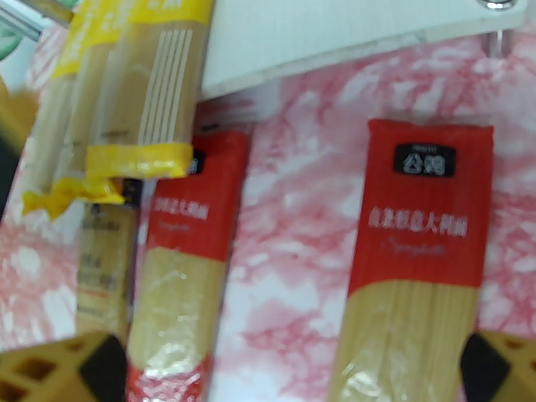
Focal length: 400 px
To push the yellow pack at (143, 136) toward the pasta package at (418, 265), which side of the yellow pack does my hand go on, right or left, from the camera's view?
left
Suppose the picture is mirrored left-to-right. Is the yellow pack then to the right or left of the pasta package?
right
